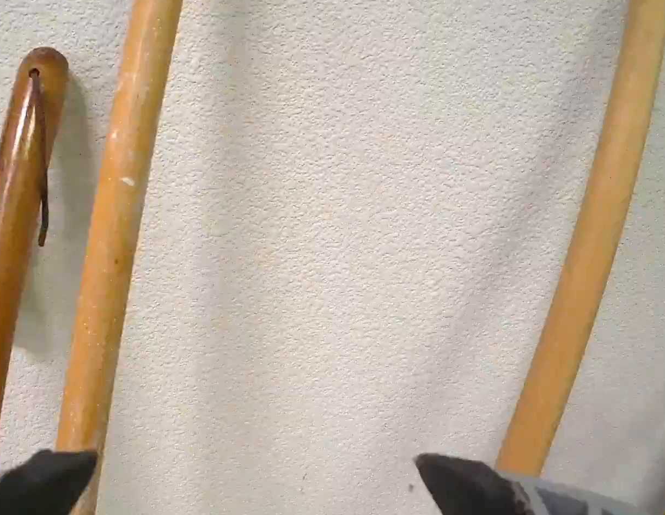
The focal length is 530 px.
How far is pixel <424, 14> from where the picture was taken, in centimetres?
37.6 centimetres from the camera.
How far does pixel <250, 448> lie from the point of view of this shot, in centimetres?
Roughly 44.3 centimetres.
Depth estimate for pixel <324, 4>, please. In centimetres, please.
About 35.9 centimetres from the camera.
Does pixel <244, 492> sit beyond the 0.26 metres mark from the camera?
yes
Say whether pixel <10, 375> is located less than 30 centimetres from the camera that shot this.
no
